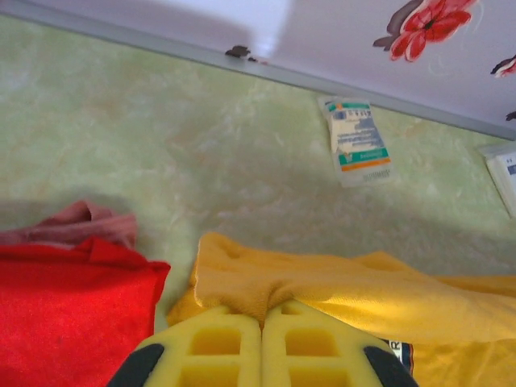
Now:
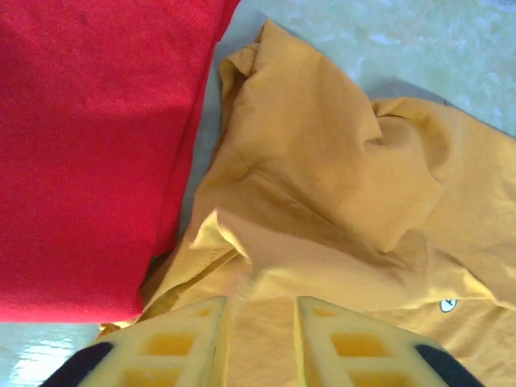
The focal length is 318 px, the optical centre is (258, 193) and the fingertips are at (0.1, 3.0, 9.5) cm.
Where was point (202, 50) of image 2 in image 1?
[144, 327]
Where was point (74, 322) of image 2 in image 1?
out of view
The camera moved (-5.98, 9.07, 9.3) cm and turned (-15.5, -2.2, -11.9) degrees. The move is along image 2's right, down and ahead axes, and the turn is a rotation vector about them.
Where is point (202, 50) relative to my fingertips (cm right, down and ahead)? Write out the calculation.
Same point in image 1: (144, 327)
Lens distortion: small
Without the rotation = (144, 327) rotated by (15.5, 2.2, 11.9) degrees = (149, 211)
Disparity in y = 211 - 50 = 161 px
Pixels from centre = 211 - 193 = 18 px
Depth = (focal length * move down - pixels from centre * move ahead) / disparity = (318 * 9.07 - 18 * 9.3) / 161 = (2884.26 - 167.4) / 161 = 2716.86 / 161 = 16.9 cm
Right of the camera = (x - centre x) * depth / focal length = (202 - 258) * 16.9 / 318 = -3.0 cm
Down from the camera = (y - centre y) * depth / focal length = (50 - 193) * 16.9 / 318 = -7.6 cm
Offset = (right, down, depth) - fingertips = (-3.0, -7.6, 16.9) - (0.1, 3.0, 9.5) = (-3.1, -10.6, 7.4) cm
Between the fingers? no
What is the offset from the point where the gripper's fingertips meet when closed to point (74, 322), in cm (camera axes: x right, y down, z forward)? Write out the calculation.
Same point in image 1: out of view, so can't triangulate
Depth by eye ~ 15.6 cm
Right of the camera = (x - centre x) * depth / focal length = (74 - 258) * 15.6 / 318 = -9.0 cm
Down from the camera = (y - centre y) * depth / focal length = (322 - 193) * 15.6 / 318 = 6.3 cm
Offset = (right, down, depth) - fingertips = (-9.0, 6.3, 15.6) - (0.1, 3.0, 9.5) = (-9.1, 3.3, 6.1) cm
Between the fingers? no
